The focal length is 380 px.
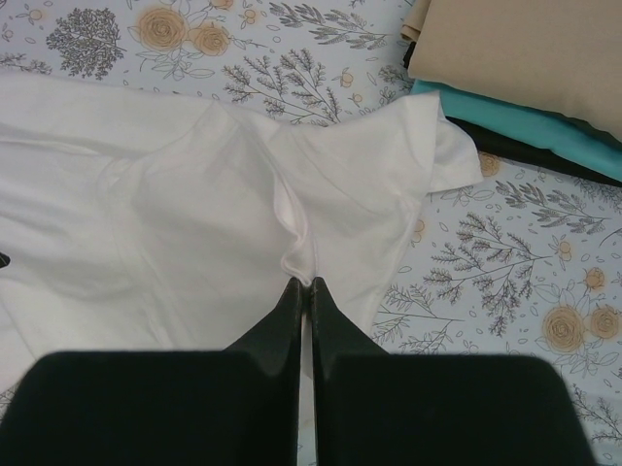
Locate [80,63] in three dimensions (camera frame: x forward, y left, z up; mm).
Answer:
(303, 186, 140)

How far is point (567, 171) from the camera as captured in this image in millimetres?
334

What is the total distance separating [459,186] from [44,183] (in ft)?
1.068

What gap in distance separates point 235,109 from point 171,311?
16.4 centimetres

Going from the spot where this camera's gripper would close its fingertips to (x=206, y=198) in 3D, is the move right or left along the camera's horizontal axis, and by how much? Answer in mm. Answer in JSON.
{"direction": "left", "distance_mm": 75}

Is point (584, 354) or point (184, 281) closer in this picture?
point (184, 281)

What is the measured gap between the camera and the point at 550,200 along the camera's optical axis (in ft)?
1.116

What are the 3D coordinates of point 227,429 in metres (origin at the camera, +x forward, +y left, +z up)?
(0.032, 0.007, -0.016)

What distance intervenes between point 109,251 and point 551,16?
0.359m

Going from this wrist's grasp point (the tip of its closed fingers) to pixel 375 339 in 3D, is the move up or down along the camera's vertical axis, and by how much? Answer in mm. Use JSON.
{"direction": "down", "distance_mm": 63}

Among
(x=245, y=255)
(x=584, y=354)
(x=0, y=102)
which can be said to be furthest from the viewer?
(x=584, y=354)

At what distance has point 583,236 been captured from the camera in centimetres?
34.0

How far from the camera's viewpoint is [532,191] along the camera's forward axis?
339 millimetres

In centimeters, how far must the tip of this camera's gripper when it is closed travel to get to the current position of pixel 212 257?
14.4

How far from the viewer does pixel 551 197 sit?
0.341 metres

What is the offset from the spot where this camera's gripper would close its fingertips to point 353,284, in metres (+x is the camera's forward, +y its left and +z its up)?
(0.151, -0.034, -0.018)

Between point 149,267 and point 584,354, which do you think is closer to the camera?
point 149,267

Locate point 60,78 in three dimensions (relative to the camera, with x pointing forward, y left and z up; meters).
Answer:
(0.300, 0.199, 0.127)

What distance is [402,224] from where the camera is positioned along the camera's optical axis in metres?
0.300

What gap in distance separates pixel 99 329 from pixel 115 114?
168mm

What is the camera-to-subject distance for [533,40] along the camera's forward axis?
0.872ft

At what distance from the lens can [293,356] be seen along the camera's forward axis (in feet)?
0.248

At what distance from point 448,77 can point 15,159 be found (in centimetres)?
32.9

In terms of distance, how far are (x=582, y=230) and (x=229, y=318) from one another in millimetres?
317

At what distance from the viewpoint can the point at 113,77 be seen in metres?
0.305

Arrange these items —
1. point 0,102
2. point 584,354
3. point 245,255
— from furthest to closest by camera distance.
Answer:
point 584,354 > point 0,102 > point 245,255

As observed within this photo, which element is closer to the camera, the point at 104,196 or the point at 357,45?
the point at 104,196
